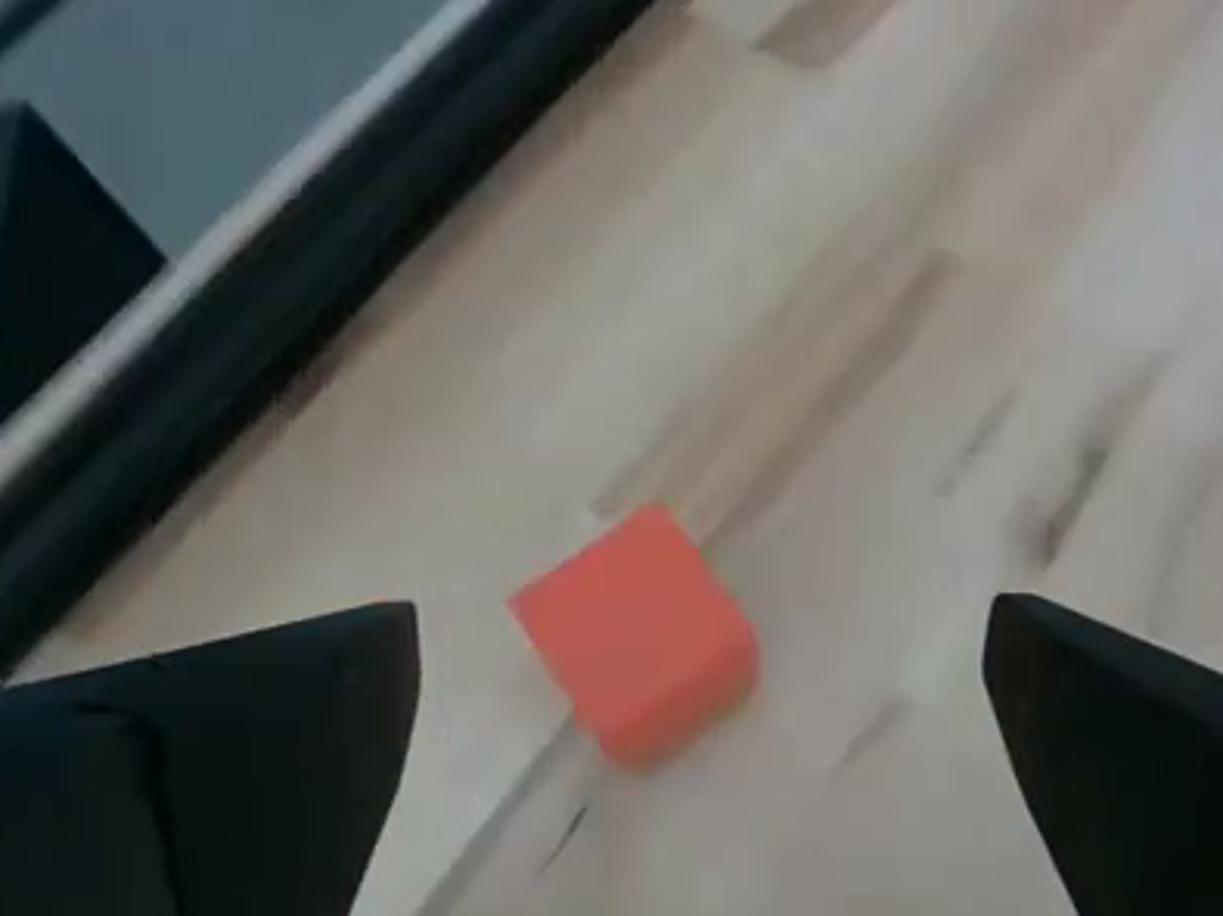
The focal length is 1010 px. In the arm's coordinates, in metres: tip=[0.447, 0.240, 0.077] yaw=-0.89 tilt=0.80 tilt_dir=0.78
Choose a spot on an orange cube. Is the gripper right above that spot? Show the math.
Orange cube: at (637, 631)
Spot straight below the gripper: (709, 759)
Gap right in the image ≈ -0.010 m
Gap up in the image ≈ 0.015 m
Image right, in the arm's axes = (cos(yaw), sin(yaw)) = (cos(-0.89), sin(-0.89)) = (0.629, -0.777)
Image up, in the arm's axes = (-sin(yaw), cos(yaw)) = (0.777, 0.629)
Move = gap right * image right + gap up * image up = -0.010 * (0.629, -0.777) + 0.015 * (0.777, 0.629) = (0.005, 0.017) m
New position = tip + move = (0.447, 0.240) + (0.005, 0.017) = (0.452, 0.257) m
Length of the move = sqrt(0.005^2 + 0.017^2) = 0.018 m
Lined up (within 0.02 m)? 0.018 < 0.02, so yes
